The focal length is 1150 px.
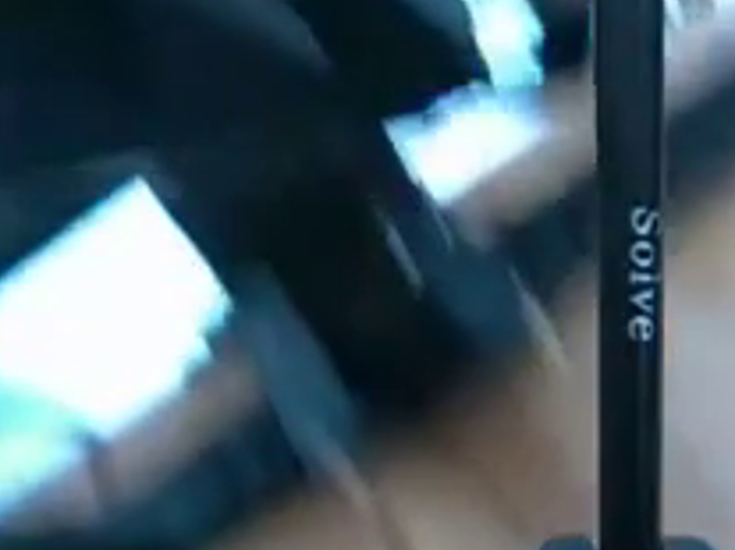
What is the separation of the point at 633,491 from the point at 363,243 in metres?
0.41

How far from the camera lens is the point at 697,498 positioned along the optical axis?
389 mm

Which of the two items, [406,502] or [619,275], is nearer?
[619,275]

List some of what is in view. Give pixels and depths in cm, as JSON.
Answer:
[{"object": "dark-handled makeup brush", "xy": [623, 172], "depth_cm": 9.4}]

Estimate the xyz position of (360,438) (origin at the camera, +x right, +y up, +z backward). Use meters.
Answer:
(-0.002, -0.074, -0.518)

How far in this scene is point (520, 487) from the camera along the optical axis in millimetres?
444

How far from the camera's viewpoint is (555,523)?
41.7cm

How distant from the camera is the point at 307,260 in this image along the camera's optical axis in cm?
49.5

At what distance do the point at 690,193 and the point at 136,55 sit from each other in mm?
386

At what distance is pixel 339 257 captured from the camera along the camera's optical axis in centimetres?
49.6

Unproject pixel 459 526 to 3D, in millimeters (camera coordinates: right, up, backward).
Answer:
(37, -99, -444)

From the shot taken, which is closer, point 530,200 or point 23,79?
point 23,79

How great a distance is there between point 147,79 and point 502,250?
35.7 centimetres

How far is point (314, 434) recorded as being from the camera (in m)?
0.52

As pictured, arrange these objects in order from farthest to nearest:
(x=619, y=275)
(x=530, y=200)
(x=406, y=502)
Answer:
(x=530, y=200), (x=406, y=502), (x=619, y=275)

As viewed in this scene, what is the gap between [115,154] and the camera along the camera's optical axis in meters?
0.20

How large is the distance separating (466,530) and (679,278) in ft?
0.49

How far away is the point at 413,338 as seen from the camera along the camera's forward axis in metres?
0.51
